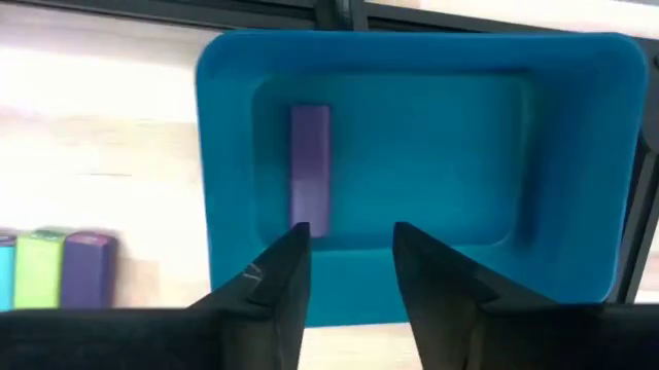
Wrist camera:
Measuring the yellow-green block at (39, 245)'s sideways offset from the gripper along the camera's right-to-left axis, is it negative or positive?
Positive.
In a 1x2 grid whose cells are indexed by decreasing x, which cell contains the dark purple block at (90, 247), column 1 or column 0?
Column 1.
Splitting the image down the middle and listing items per half, on which half's list, right or left, does the dark purple block at (90, 247) not appear?
Right.
